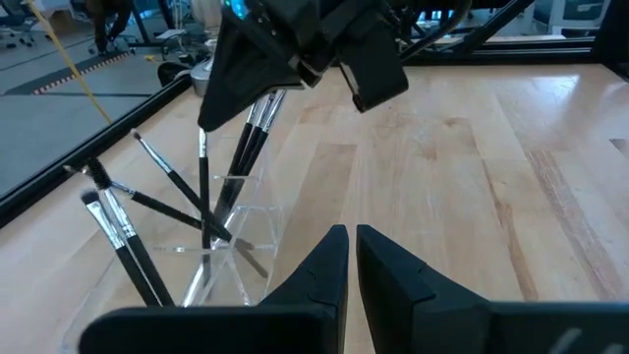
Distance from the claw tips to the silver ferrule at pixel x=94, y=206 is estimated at 0.15 m.
